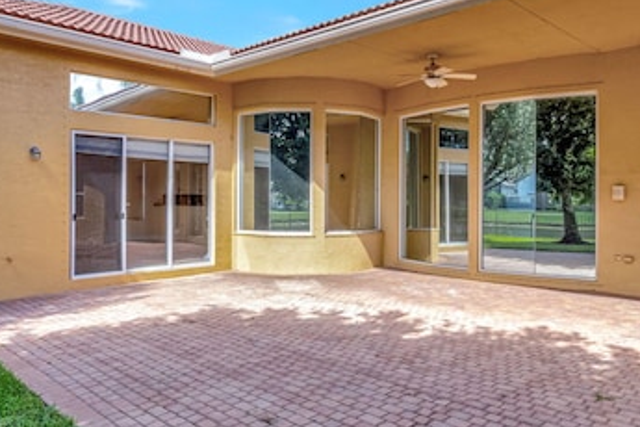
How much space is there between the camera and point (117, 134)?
9.16m

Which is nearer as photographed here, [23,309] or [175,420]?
[175,420]

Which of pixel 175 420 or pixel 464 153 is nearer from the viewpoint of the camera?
pixel 175 420

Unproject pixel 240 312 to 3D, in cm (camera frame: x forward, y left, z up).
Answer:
(727, 109, -137)

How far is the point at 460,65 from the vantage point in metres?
9.35

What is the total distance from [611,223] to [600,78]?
7.85ft

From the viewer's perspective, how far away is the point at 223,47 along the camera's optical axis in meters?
13.3

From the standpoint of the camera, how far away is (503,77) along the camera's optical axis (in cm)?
928

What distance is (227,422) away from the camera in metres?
3.80

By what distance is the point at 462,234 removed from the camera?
10.7m

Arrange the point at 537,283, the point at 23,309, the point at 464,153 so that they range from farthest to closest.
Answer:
the point at 464,153, the point at 537,283, the point at 23,309

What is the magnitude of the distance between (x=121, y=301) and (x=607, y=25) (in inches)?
321

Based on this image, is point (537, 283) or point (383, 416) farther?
point (537, 283)

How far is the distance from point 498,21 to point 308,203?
208 inches

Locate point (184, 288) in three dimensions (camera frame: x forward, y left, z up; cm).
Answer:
(911, 233, -130)

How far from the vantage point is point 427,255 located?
1124cm

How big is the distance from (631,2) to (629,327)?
4011 mm

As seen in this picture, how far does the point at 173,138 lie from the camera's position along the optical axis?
1000cm

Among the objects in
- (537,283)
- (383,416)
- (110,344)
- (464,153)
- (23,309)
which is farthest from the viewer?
(464,153)

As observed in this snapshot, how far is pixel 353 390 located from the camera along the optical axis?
4358 mm

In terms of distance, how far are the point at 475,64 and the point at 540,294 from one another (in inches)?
166

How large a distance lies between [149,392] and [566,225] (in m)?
7.27

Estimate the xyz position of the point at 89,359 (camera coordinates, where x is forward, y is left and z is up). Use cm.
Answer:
(530, 228, -145)
